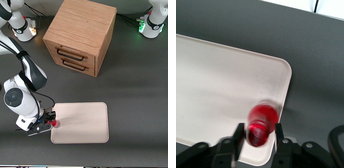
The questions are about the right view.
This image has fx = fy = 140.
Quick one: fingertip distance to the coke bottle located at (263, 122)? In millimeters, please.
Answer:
13 millimeters
